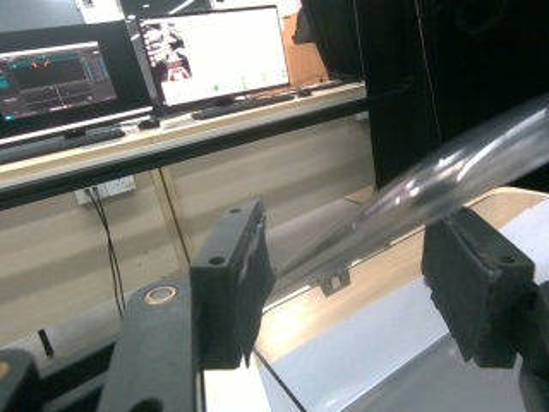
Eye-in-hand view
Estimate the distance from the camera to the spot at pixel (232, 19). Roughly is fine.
approximately 159 centimeters
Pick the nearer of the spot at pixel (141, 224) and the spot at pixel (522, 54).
the spot at pixel (522, 54)
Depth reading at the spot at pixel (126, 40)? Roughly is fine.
approximately 146 centimeters
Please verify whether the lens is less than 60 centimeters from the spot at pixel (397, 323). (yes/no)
yes
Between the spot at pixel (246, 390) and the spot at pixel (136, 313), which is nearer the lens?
the spot at pixel (136, 313)
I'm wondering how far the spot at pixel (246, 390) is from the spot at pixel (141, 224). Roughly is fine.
approximately 113 centimeters
